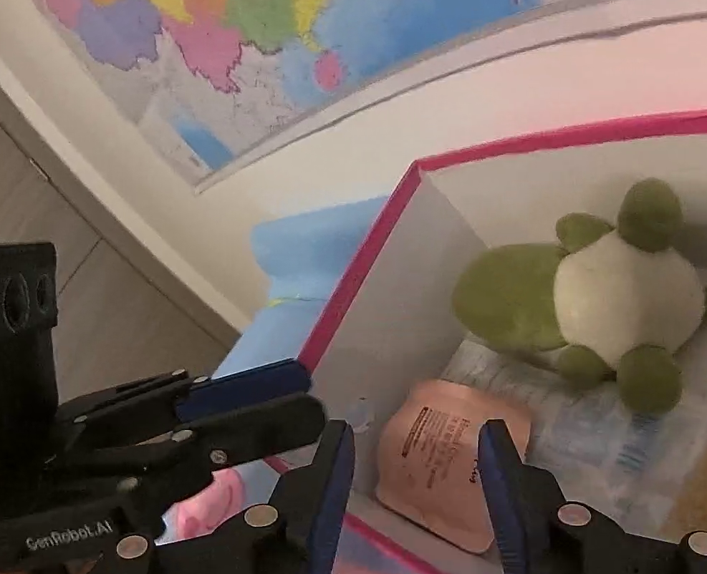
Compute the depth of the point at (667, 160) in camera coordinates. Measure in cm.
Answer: 13.3cm
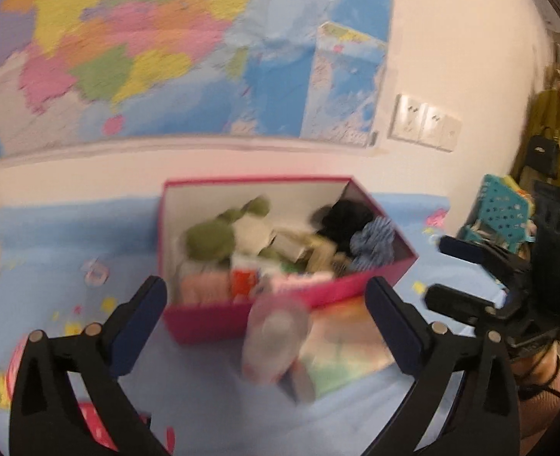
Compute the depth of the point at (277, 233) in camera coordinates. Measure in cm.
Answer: 32.9cm
